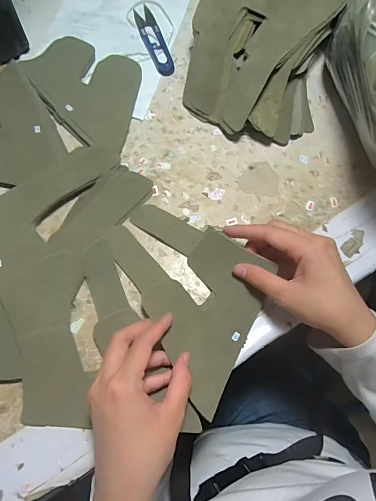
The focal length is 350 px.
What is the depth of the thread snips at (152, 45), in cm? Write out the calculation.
Edges: (135, 8), (167, 76)
Actual size: about 8.7 cm
Size in pixels = sqrt((167 - 135)^2 + (76 - 8)^2) = 75 px
Depth = focal length * actual size / size in pixels = 350 * 8.7 / 75 = 40.6 cm
